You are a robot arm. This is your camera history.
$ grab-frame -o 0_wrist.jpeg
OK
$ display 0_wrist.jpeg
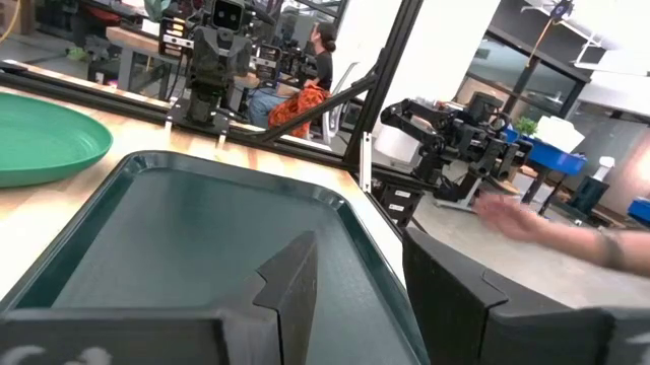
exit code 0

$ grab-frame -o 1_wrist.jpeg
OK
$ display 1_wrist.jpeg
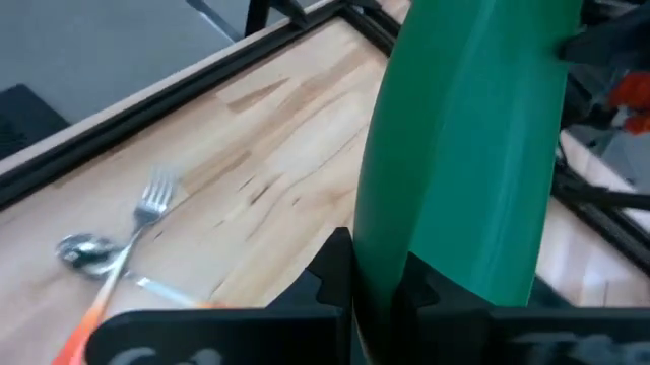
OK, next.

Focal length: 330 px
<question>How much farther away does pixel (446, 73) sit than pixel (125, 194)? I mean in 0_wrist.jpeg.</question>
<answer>324.2 cm</answer>
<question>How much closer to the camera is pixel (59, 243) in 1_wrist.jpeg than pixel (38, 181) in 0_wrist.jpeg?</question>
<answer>5.5 cm</answer>
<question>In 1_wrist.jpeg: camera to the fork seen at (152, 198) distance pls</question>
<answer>34.0 cm</answer>
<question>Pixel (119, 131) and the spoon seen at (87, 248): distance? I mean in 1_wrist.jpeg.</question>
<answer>12.6 cm</answer>
